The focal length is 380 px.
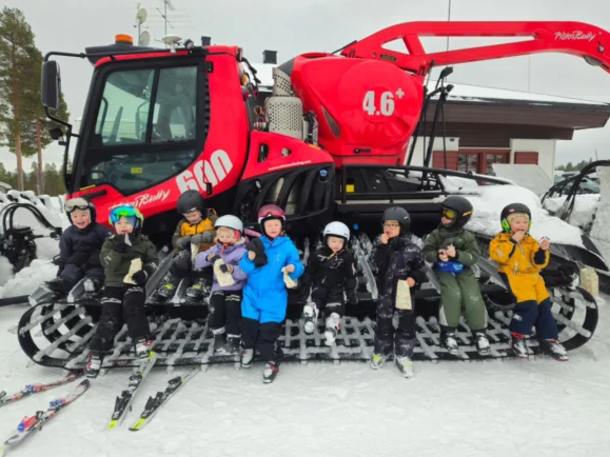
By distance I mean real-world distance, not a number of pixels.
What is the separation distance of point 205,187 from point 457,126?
13918 mm

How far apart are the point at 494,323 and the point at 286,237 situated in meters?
2.41

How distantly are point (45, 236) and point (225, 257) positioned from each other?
4.64 meters

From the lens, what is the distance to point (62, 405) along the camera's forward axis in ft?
9.26

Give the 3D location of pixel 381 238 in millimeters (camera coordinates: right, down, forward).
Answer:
(696, 90, 3459)

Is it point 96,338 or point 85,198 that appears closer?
point 96,338

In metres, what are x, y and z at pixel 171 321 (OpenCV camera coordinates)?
(-1.43, 1.00, 4.15)

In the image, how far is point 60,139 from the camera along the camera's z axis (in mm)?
3961

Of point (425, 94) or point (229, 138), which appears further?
point (425, 94)

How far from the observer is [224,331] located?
339 centimetres

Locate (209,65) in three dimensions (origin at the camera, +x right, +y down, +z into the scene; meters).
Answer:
(-0.95, -1.62, 3.82)

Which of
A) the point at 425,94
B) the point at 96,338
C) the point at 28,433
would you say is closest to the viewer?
the point at 28,433

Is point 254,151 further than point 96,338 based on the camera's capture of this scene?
Yes

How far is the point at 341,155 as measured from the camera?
442cm

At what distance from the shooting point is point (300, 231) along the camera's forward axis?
401 centimetres

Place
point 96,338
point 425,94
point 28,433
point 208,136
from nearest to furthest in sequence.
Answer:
point 28,433 < point 96,338 < point 208,136 < point 425,94

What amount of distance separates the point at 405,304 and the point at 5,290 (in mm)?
5049

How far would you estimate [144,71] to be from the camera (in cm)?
384

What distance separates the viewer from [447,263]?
11.3 ft

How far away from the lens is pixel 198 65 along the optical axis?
3.84m

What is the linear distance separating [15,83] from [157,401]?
100ft

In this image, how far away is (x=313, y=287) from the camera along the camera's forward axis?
136 inches

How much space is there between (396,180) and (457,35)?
2.30m
